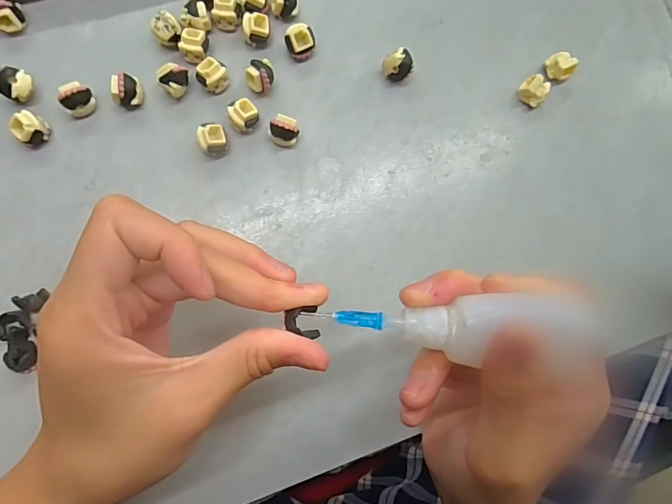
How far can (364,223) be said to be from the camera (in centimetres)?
24.2

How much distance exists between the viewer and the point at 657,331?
0.807ft

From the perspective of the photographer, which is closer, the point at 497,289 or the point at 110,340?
the point at 110,340

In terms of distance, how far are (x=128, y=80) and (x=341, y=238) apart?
0.141m

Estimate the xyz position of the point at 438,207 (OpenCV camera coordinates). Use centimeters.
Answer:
(5.8, -2.5, 24.6)

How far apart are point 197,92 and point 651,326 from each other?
289 millimetres

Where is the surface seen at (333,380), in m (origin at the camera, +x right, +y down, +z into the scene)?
(-0.001, 0.068, 0.231)

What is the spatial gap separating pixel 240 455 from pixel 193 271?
12.9 centimetres

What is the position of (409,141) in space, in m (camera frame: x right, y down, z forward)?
(0.042, -0.063, 0.249)

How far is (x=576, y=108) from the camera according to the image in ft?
0.840

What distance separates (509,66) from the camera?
0.850 ft

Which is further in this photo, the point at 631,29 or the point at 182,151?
the point at 631,29

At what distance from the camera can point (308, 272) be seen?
0.775 ft

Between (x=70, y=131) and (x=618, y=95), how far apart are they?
314 millimetres

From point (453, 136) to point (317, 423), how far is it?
0.177 m

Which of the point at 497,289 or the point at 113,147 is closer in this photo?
the point at 497,289

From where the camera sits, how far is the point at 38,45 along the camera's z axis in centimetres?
24.1

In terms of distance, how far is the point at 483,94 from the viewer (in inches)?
10.06

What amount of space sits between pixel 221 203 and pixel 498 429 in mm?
172

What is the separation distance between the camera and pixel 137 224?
13.5 centimetres

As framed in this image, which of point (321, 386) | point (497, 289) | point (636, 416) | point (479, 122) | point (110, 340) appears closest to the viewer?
point (110, 340)

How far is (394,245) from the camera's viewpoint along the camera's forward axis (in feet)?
0.793

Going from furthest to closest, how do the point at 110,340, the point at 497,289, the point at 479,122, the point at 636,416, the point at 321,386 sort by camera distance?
the point at 636,416 → the point at 479,122 → the point at 321,386 → the point at 497,289 → the point at 110,340
